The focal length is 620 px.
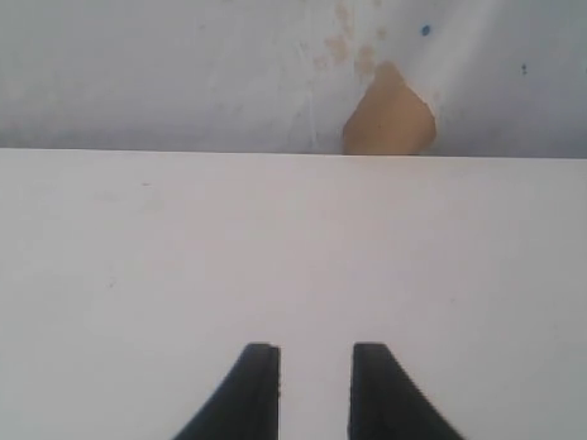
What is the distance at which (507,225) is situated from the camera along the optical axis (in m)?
0.558

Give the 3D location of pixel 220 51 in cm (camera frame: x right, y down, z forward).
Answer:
(-8.3, -19.2, 70.8)

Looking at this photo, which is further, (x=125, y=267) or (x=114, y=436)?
(x=125, y=267)

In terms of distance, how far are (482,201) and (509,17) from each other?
21.0 centimetres

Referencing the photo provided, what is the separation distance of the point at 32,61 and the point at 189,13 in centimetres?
20.1

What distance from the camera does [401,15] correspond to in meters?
0.669

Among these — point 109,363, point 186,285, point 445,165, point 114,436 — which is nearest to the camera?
point 114,436

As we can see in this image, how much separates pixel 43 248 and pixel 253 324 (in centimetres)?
22.3

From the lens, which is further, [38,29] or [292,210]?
[38,29]

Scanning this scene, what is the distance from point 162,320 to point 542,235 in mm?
328

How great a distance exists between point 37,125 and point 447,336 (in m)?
0.590

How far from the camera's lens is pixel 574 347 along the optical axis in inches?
16.08

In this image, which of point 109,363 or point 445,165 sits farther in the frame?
point 445,165

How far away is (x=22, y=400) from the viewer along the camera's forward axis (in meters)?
0.384

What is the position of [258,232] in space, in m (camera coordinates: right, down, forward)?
(-0.032, 0.011, 0.565)

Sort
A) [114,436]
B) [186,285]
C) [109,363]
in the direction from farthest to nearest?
[186,285] > [109,363] > [114,436]

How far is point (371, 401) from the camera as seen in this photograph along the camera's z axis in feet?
0.307

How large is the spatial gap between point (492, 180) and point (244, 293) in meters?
0.314

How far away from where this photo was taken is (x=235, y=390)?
96 millimetres

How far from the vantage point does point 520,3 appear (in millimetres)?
651

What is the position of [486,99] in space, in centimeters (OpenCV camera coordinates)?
(22.1, -13.9, 71.1)

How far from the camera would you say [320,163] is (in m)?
0.700

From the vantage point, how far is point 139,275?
1.660 ft
